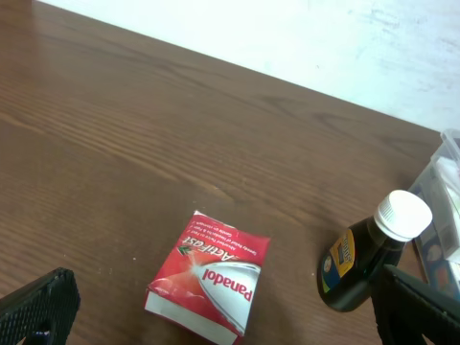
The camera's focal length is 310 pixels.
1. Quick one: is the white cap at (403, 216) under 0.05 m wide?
Yes
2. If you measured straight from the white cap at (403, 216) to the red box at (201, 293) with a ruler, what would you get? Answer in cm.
My estimate is 14.5 cm.
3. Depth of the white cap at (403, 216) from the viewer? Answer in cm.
It's about 20.3 cm away.
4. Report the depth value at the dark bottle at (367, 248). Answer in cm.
It's 22.3 cm away.
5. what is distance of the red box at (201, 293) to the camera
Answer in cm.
Somewhere near 21.5 cm.
